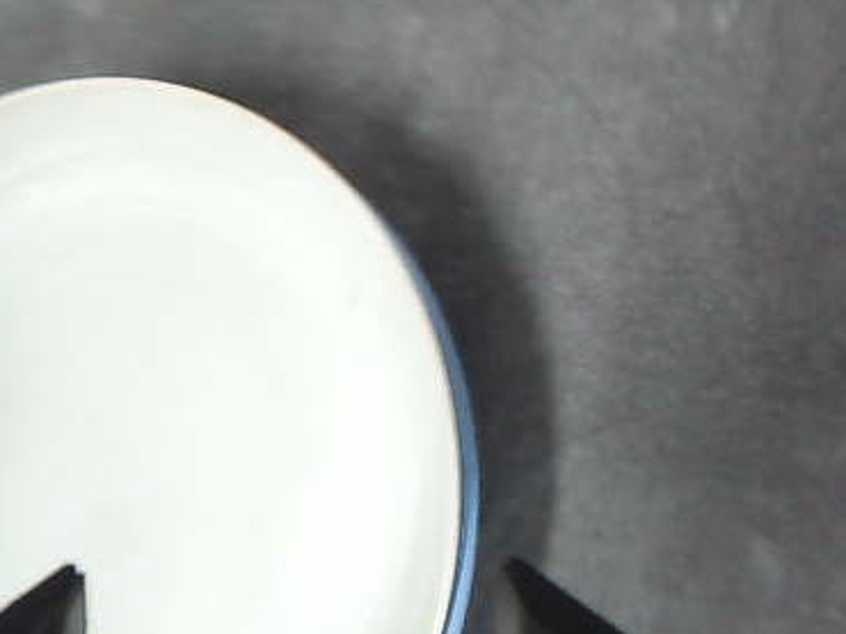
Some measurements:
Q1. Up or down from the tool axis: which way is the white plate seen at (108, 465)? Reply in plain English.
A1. To aim directly at the white plate seen at (108, 465), the end effector must shift, in its own frame, down.

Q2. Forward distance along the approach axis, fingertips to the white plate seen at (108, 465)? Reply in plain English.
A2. The approach-axis offset between the TCP and the white plate seen at (108, 465) is 13.9 centimeters.

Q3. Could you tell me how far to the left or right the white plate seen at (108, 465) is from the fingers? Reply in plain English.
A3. Measured left/right from the fingertips, the white plate seen at (108, 465) sits 4.8 centimeters to the left.

